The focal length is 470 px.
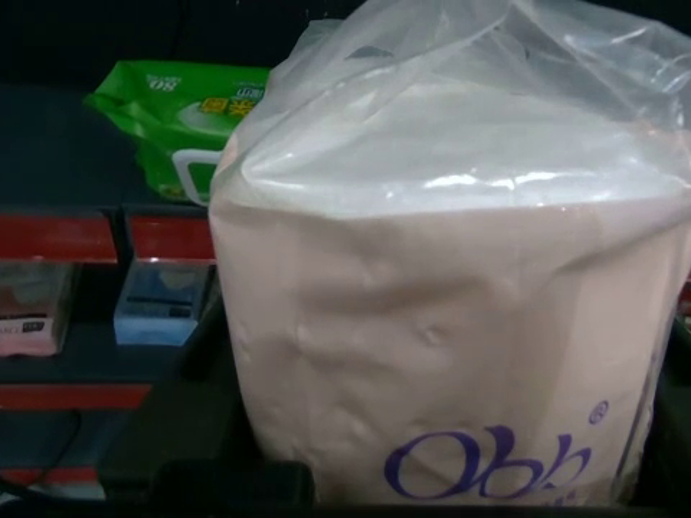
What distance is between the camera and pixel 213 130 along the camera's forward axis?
0.29 metres

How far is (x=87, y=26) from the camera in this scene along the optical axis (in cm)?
49.3

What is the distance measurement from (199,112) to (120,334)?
0.55 m

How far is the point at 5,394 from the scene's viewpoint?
0.73 metres

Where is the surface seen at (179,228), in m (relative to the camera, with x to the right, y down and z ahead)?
(-0.127, -0.024, 0.376)

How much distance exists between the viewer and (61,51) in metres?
0.47

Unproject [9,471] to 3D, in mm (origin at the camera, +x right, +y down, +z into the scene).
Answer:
(-620, 395, 932)

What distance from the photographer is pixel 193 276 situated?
76.9 centimetres

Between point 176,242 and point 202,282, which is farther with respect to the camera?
point 202,282

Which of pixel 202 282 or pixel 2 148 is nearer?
pixel 2 148

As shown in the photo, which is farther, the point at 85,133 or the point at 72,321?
the point at 72,321

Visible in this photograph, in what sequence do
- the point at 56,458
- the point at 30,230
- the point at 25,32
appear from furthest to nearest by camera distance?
1. the point at 56,458
2. the point at 25,32
3. the point at 30,230

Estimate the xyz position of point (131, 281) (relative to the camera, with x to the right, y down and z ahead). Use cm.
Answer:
(-32.7, 3.5, 75.9)

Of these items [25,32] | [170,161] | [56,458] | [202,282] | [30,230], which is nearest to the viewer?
[170,161]

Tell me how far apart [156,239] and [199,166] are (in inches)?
4.08

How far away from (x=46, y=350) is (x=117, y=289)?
126 millimetres

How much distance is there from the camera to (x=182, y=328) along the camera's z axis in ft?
2.40

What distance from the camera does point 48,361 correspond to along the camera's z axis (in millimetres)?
734

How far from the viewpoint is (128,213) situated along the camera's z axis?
1.231ft

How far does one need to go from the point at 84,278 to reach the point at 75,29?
429mm

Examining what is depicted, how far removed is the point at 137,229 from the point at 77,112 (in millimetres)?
139

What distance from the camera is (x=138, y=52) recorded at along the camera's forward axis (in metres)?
0.48

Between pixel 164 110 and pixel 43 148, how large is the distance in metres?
0.17
